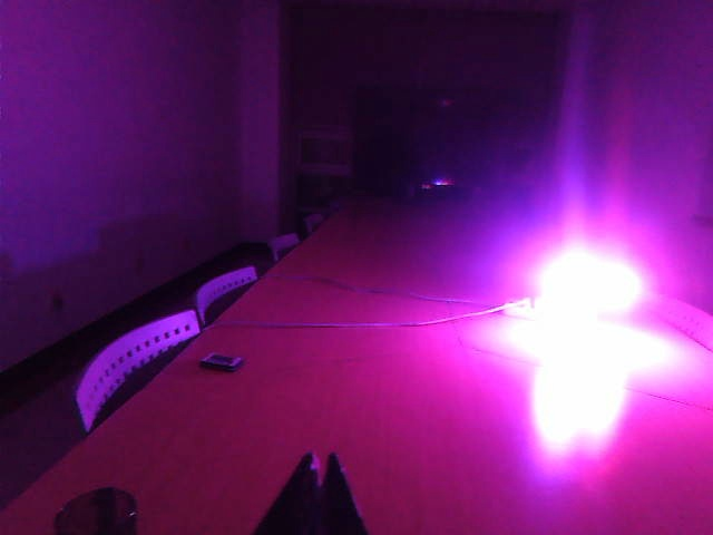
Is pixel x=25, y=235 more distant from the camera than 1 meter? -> yes
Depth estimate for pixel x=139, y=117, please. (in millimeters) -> roughly 3762 millimeters
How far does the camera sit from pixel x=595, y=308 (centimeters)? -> roughly 162.3 centimeters
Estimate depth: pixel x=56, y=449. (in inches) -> roughly 83.5 inches
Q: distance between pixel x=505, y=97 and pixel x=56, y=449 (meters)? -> roughly 4.957 meters
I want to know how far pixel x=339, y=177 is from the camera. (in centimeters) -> roughly 633.8 centimeters
